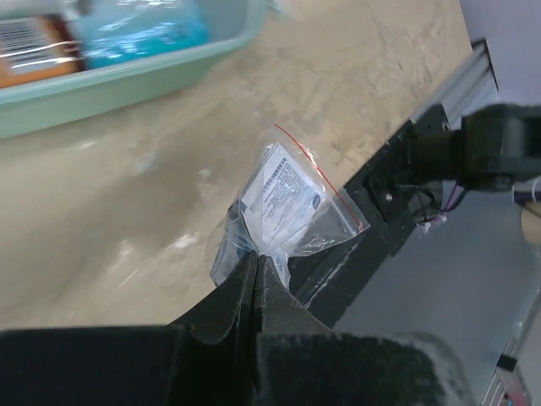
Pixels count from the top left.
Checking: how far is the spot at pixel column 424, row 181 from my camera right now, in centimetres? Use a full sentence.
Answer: From where the picture was taken, the spot at pixel column 424, row 181 is about 42.2 cm away.
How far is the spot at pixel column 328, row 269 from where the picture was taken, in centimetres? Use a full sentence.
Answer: The distance between the lens and the spot at pixel column 328, row 269 is 35.8 cm.
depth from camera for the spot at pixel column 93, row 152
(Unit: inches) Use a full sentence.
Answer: The spot at pixel column 93, row 152 has a depth from the camera of 9.1 in.
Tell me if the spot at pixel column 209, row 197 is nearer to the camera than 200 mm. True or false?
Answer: false
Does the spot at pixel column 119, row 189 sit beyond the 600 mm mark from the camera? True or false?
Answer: false
